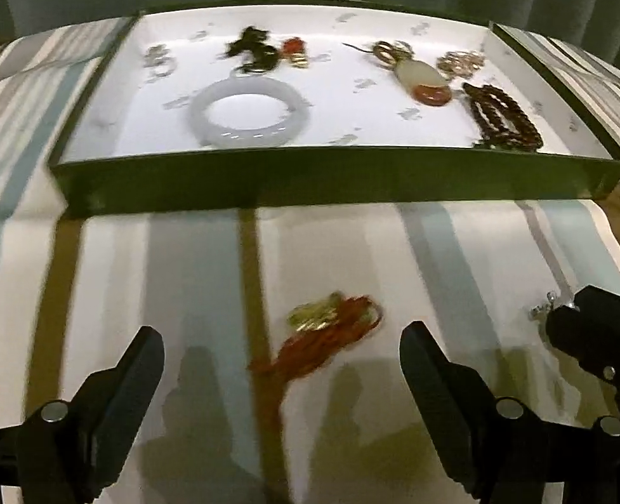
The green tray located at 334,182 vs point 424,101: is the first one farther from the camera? no
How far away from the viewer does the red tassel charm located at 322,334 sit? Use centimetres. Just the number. 13.5
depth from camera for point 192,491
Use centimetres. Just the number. 10.5
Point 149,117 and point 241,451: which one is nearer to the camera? point 241,451
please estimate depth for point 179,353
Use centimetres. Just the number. 13.4
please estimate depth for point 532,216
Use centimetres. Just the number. 19.2
